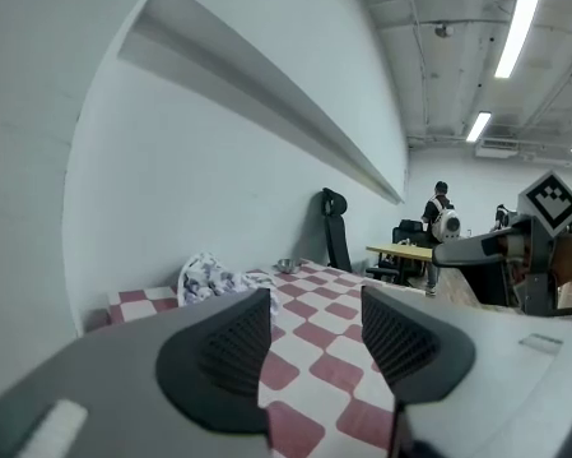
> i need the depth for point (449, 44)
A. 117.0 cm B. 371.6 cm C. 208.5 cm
A
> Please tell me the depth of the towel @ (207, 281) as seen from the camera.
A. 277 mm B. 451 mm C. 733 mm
B
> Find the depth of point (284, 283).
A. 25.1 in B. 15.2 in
A
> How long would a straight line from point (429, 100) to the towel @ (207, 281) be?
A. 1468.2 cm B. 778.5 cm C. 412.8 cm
C
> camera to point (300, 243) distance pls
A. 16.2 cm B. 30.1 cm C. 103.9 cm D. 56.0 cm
C
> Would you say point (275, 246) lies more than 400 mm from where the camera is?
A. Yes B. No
A
